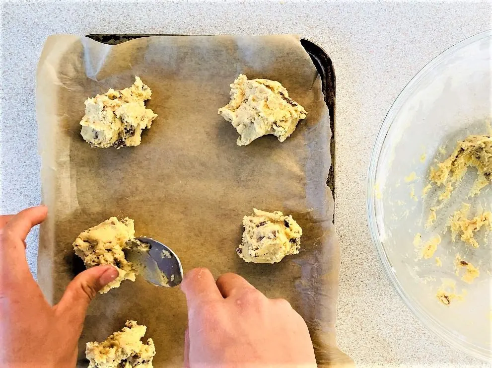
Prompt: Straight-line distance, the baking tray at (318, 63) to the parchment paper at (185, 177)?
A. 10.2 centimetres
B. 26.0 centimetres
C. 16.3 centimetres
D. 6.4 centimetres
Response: C

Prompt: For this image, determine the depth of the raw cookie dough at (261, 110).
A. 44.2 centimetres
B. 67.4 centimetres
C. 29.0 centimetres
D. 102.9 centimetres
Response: A

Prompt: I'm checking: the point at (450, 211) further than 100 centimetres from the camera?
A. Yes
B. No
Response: B

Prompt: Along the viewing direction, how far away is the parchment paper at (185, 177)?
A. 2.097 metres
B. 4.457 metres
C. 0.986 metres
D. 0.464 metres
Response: D

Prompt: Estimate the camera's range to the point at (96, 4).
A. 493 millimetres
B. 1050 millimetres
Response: A

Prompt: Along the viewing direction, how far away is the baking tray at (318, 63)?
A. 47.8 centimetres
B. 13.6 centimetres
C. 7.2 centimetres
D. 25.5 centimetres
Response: A

